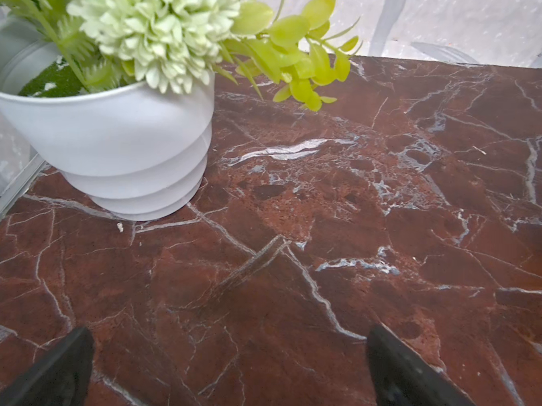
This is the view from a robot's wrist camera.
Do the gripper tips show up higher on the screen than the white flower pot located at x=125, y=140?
No.

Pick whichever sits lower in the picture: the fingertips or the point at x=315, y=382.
The point at x=315, y=382.

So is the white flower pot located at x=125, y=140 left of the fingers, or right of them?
Left.

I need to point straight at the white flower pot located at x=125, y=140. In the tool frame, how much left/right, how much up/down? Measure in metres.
0.052 m to the left; 0.048 m up.

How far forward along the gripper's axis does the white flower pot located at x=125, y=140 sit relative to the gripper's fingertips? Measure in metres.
0.065 m.

